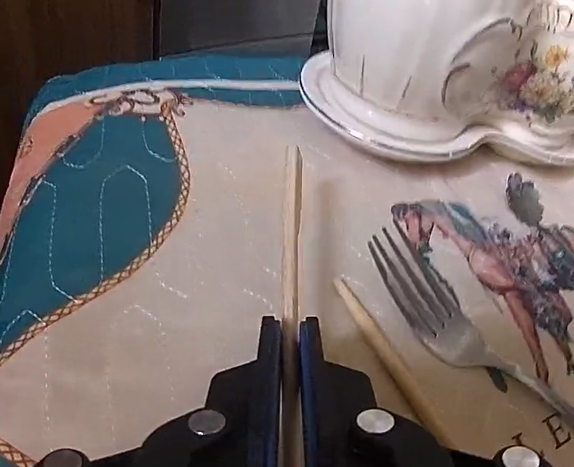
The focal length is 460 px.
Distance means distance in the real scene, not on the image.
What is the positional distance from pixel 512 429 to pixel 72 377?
0.477 feet

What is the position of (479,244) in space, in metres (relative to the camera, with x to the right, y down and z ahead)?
(0.087, 0.005, 0.196)

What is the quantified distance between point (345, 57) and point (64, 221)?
0.455 feet

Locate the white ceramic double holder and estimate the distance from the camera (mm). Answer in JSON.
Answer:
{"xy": [434, 1], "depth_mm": 150}

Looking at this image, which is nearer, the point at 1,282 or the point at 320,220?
the point at 1,282

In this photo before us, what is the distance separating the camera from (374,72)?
0.19 meters

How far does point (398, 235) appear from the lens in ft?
0.63

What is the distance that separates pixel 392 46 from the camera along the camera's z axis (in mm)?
172

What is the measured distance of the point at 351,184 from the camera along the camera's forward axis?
20.9cm

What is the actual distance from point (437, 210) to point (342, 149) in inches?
2.19

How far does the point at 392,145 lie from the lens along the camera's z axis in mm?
199

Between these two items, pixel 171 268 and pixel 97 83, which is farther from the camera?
pixel 97 83

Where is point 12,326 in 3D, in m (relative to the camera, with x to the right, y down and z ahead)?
(-0.090, 0.031, 0.131)

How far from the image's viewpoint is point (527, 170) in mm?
244

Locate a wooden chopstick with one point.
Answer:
(291,240)

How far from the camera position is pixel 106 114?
0.682 ft

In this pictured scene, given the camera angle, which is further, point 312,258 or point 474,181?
point 474,181

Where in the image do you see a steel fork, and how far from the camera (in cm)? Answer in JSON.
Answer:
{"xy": [449, 338], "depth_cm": 16.0}

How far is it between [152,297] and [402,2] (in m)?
0.14

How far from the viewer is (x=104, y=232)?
164mm
